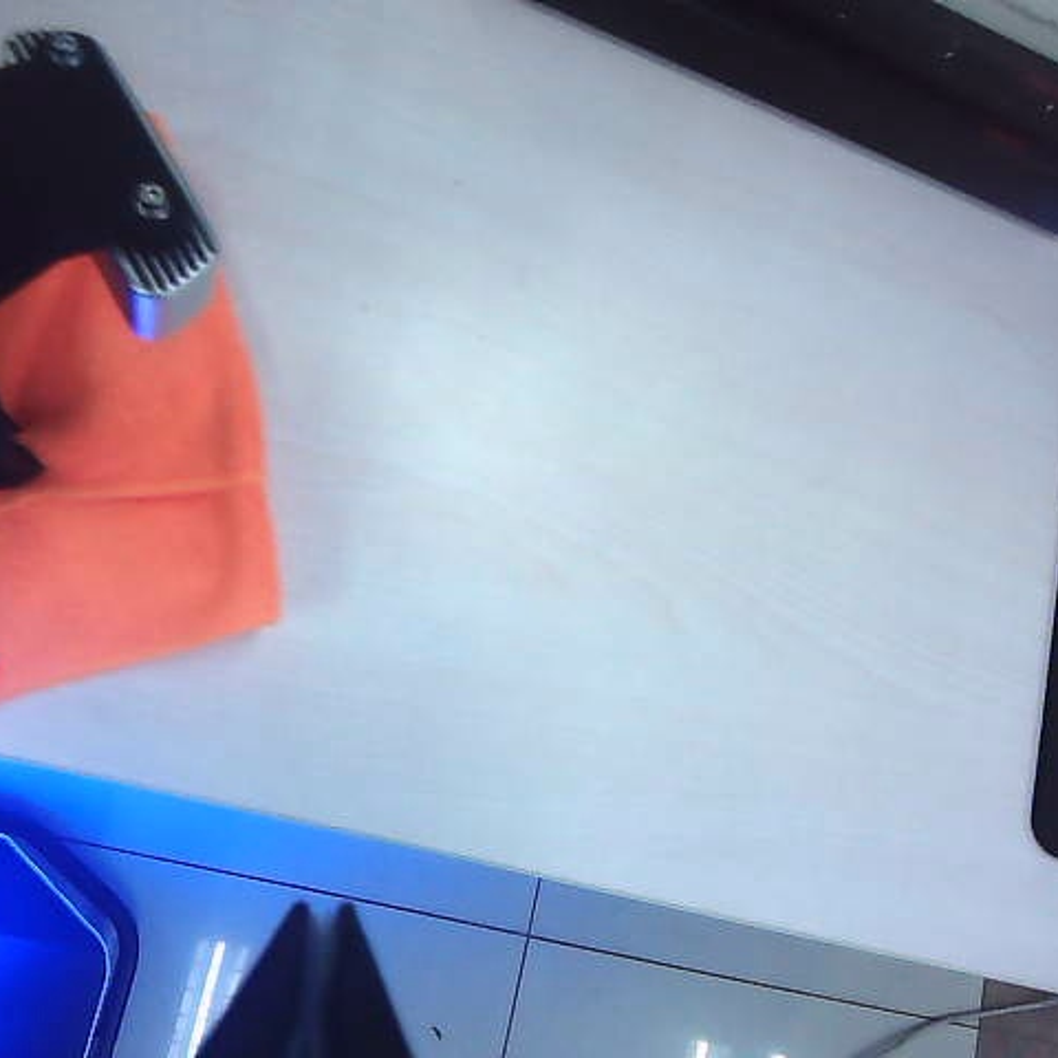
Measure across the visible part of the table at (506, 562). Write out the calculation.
Actual size ≈ 31.6 cm
Edge pixels: (443, 848), (622, 48)
Size in pixels = sqrt((622 - 443)^2 + (848 - 48)^2) = 820 px
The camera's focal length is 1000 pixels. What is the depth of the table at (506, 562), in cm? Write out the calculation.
Depth = focal length * actual size / size in pixels = 1000 * 31.6 / 820 = 38.5 cm
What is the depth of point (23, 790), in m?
0.993
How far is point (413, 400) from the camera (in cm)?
36.3
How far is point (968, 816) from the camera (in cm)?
40.1
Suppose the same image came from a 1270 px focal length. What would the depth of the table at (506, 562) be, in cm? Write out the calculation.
Depth = focal length * actual size / size in pixels = 1270 * 31.6 / 820 = 48.9 cm
